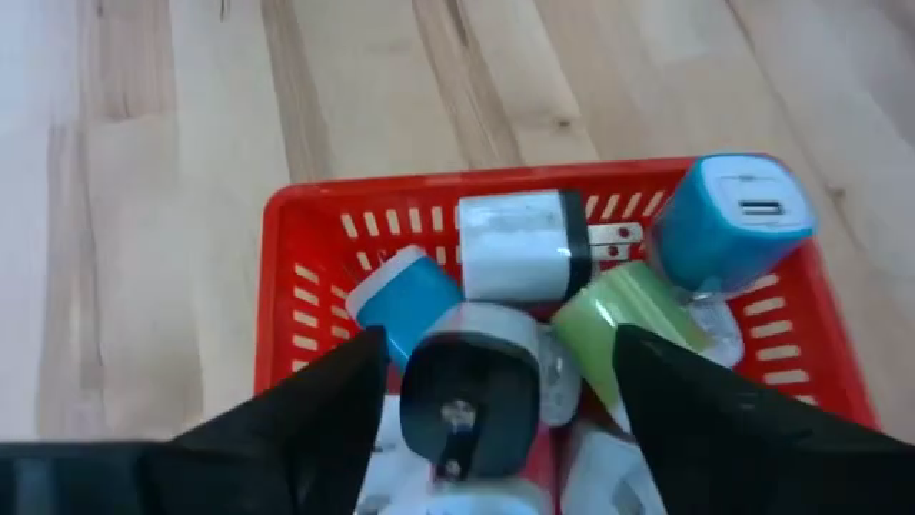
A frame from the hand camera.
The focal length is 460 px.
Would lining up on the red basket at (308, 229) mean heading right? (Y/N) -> N
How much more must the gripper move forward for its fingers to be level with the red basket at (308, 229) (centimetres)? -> About 3.2 cm along the axis.
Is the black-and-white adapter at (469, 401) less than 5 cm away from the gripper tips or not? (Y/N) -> Y
